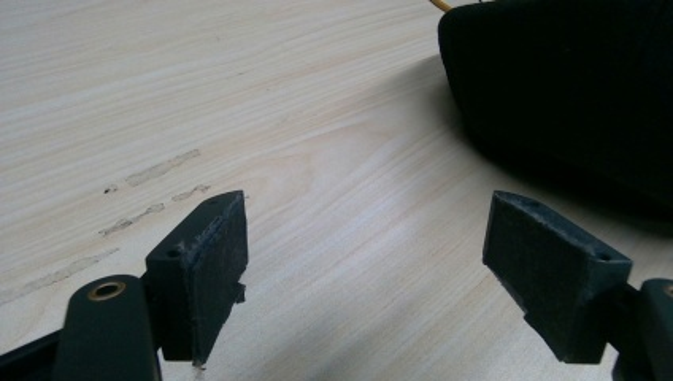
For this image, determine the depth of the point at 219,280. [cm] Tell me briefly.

The distance from the camera to the point at 219,280 is 7.9 cm.

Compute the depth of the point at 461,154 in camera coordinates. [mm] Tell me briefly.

The estimated depth of the point at 461,154 from the camera is 210 mm.

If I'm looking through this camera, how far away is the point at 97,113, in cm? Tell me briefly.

The range from the camera to the point at 97,113 is 20.5 cm.

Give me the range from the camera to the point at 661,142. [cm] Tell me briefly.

The range from the camera to the point at 661,142 is 14.5 cm.

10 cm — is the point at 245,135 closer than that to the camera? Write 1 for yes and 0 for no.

0

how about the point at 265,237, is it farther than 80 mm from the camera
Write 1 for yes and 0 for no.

1

